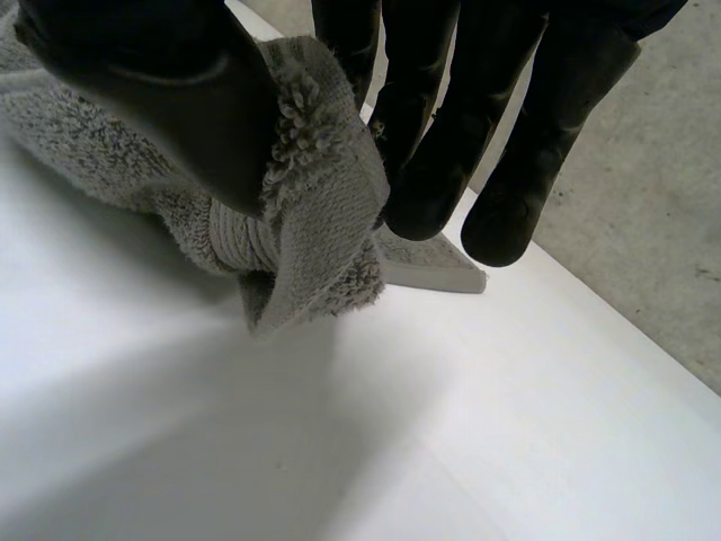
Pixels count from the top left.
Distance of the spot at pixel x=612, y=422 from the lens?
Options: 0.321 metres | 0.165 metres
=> 0.321 metres
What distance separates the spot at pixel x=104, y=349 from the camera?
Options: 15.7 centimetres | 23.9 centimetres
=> 15.7 centimetres
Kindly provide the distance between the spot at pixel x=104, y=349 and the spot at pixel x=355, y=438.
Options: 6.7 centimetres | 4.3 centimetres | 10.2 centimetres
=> 10.2 centimetres
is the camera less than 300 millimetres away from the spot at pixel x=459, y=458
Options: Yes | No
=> Yes
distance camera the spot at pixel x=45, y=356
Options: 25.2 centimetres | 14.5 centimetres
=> 14.5 centimetres
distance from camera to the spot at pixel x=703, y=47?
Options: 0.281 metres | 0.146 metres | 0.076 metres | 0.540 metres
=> 0.540 metres
